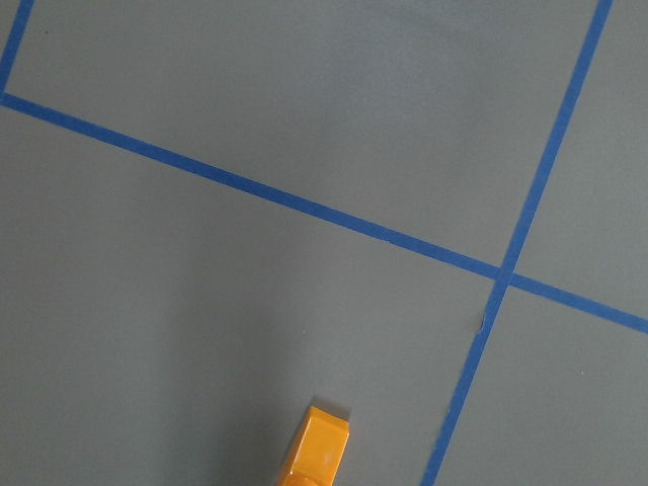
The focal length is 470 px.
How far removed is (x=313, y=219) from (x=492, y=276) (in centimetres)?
14.0

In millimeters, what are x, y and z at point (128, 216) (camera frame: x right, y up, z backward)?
(-146, 19, -346)

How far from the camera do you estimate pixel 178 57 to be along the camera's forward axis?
342 mm

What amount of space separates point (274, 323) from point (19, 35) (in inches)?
11.13

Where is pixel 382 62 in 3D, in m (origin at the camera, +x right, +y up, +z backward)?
(0.042, 0.131, -0.343)

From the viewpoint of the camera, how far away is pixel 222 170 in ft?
1.131

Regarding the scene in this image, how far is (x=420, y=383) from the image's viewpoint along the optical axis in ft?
1.153

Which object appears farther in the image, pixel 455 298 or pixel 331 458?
pixel 455 298

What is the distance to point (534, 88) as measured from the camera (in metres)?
0.344

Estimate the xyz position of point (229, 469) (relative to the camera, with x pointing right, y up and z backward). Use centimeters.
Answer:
(-7.2, -17.2, -35.3)

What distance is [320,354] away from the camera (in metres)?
0.350

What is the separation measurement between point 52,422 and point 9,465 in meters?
0.047

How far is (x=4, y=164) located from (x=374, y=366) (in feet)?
1.023

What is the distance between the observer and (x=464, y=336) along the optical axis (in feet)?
1.148

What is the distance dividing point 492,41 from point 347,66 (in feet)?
0.353

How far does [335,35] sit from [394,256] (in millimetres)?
167

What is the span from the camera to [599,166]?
0.346 metres

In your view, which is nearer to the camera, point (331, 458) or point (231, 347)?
point (331, 458)

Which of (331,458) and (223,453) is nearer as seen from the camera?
(331,458)

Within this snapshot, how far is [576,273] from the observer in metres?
0.349

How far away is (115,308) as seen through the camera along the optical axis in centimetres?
34.8
